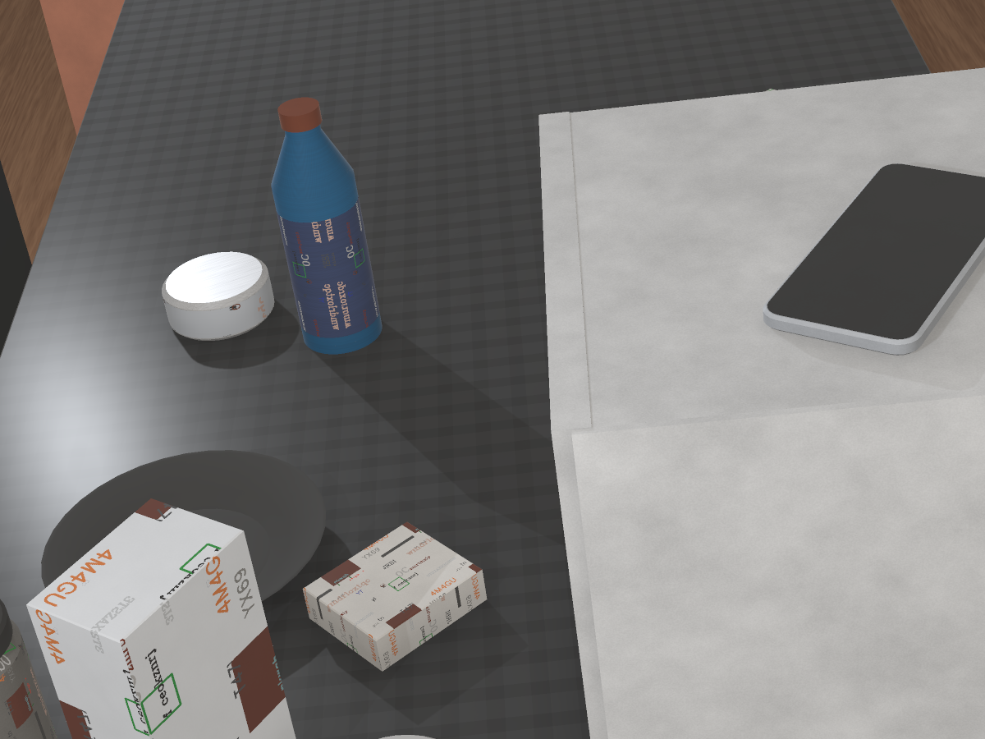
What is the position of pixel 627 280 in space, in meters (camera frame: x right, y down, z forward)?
(0.064, -0.042, 0.879)

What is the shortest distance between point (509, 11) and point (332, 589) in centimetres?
93.4

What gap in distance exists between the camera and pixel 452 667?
110.3 cm

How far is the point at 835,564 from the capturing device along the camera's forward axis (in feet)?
2.69

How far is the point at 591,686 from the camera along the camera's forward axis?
0.87 m

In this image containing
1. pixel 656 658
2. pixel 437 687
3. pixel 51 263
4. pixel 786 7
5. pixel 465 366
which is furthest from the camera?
pixel 786 7

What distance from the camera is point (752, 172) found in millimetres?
953

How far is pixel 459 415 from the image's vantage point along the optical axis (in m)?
1.32

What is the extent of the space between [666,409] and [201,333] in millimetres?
716

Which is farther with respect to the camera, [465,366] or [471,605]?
[465,366]

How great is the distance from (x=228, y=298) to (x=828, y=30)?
690 millimetres

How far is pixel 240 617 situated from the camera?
0.95 meters

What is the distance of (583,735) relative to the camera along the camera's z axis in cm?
104.4

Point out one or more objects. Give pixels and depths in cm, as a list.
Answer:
- box [395,595]: 112.5 cm
- phone [887,262]: 84.9 cm

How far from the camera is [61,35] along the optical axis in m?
2.81

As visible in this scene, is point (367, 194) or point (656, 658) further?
point (367, 194)

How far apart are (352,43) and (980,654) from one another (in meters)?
1.20

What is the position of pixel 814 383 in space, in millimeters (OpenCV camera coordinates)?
(138, 6, 791)
